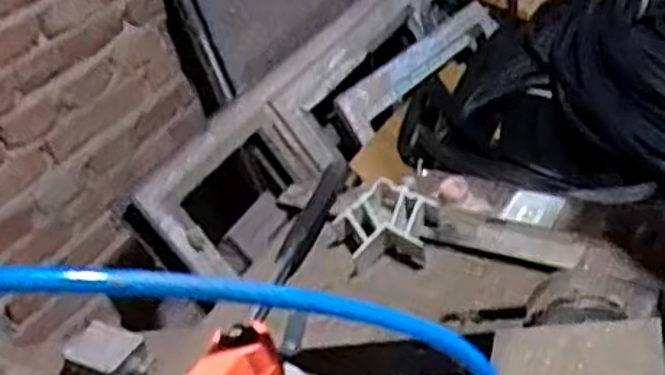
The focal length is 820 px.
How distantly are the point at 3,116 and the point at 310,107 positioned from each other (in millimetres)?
514

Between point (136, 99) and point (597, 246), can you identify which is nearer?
point (597, 246)

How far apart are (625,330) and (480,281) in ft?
0.487

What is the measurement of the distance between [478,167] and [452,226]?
784 mm

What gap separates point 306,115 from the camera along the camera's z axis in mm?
1515

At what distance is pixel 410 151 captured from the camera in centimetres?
150.8

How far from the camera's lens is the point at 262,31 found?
5.230ft

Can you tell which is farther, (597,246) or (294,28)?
(294,28)

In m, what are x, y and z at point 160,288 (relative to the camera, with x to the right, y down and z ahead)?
(-0.059, 0.035, 0.285)

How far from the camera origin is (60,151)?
139.0 centimetres

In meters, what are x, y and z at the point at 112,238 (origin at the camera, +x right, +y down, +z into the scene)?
(-0.403, 0.095, 1.533)

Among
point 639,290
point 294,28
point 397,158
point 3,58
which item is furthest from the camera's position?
point 294,28

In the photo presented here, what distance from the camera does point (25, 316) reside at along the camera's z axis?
1381mm

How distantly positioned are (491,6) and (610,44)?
446 mm

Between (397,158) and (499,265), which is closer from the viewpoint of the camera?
(499,265)

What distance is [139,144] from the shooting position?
152.5cm

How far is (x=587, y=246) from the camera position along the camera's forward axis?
641 millimetres

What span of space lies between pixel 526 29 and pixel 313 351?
1.094 metres

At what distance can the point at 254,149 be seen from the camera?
1.473m

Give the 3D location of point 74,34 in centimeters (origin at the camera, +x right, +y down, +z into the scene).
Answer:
(-41.6, -24.8, 137.6)

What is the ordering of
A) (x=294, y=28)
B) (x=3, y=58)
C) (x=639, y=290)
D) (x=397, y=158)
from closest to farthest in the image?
(x=639, y=290)
(x=3, y=58)
(x=397, y=158)
(x=294, y=28)

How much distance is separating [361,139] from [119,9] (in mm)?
467

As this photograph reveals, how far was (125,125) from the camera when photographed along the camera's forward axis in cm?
149.5
